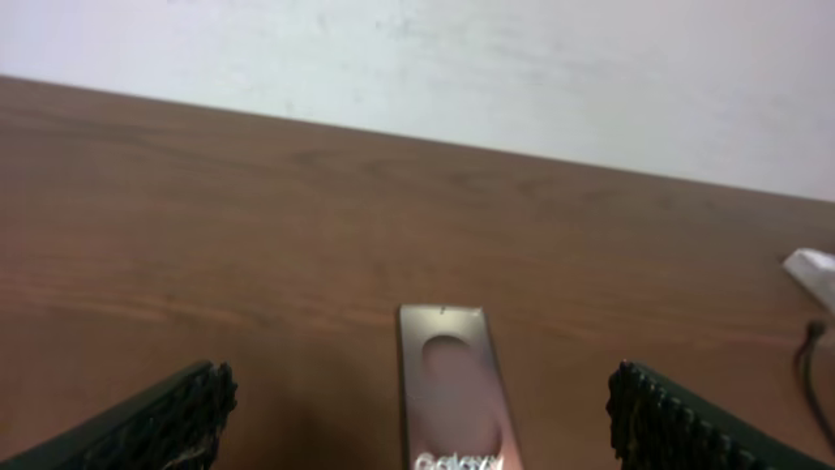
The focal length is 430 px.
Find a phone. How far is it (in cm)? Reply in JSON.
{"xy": [459, 436], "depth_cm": 28.6}
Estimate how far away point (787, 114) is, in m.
0.691
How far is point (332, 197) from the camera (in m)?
0.454
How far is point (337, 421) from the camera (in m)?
0.276
